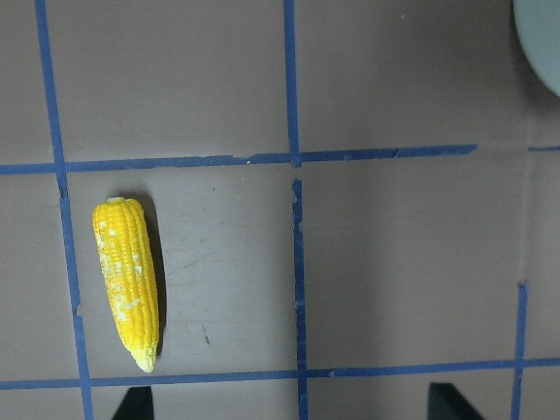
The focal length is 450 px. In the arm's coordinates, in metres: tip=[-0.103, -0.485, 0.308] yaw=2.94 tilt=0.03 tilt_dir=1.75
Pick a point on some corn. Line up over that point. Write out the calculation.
Corn: at (123, 244)
Going straight down, the gripper lands at: (263, 248)
Error right in the picture ≈ -0.132 m
Error up in the picture ≈ 0.014 m
Picture right, in the arm's axes = (cos(yaw), sin(yaw)) = (cos(2.94), sin(2.94)) = (-0.980, 0.200)
Picture up, in the arm's axes = (-sin(yaw), cos(yaw)) = (-0.200, -0.980)
Move = error right × picture right + error up × picture up = -0.132 × (-0.980, 0.200) + 0.014 × (-0.200, -0.980) = (0.127, -0.040) m
Target = tip + move = (-0.103, -0.485) + (0.127, -0.040) = (0.024, -0.525) m
Distance to move = √(0.127² + (-0.040)²) = 0.133 m
Lined up already (within 0.02 m)? 0.133 ≥ 0.02, so no
